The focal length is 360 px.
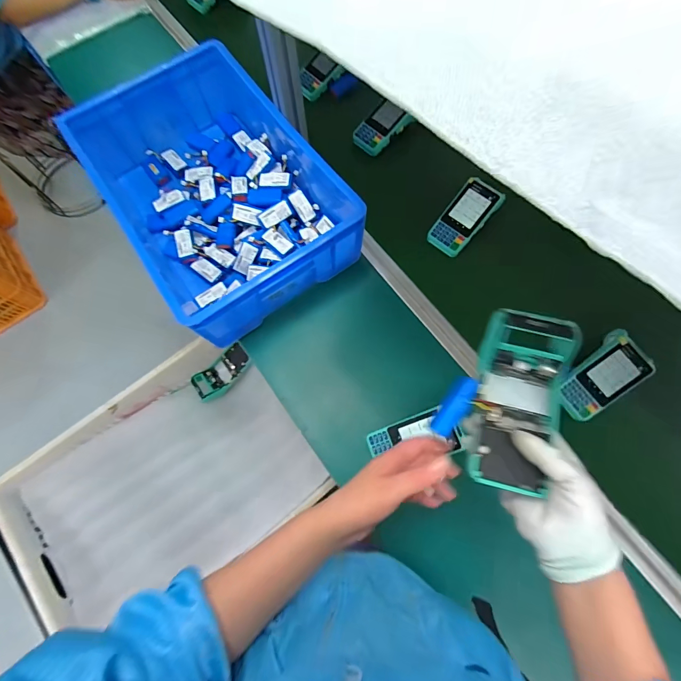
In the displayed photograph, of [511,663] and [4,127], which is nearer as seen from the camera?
[511,663]

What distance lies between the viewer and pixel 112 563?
2.636 ft

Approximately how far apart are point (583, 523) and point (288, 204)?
2.183ft

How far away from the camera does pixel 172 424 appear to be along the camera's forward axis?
3.001 ft

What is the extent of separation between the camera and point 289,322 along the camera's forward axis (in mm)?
715

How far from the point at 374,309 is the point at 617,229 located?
0.564 metres

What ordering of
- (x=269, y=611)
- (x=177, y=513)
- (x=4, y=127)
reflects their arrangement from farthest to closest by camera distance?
(x=4, y=127)
(x=177, y=513)
(x=269, y=611)

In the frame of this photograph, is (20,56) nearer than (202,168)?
No

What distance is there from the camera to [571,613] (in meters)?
0.312

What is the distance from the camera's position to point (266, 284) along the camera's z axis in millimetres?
580

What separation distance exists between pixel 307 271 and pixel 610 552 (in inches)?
20.41

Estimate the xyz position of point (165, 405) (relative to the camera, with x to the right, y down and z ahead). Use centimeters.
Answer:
(-44.8, 16.7, 93.4)

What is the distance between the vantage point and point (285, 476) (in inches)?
36.46

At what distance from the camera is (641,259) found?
0.494 ft

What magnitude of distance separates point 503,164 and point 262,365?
0.573m

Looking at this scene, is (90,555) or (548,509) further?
(90,555)

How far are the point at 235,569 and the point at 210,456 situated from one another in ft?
2.085

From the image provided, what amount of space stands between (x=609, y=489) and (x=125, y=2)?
181.6 centimetres

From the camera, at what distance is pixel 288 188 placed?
744mm

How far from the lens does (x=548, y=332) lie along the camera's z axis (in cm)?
35.3

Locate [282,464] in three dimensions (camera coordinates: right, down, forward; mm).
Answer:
(-150, 318, 936)

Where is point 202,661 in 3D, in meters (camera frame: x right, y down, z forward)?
(-0.107, 0.248, 0.282)

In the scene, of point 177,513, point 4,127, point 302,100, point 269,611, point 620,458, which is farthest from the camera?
point 4,127
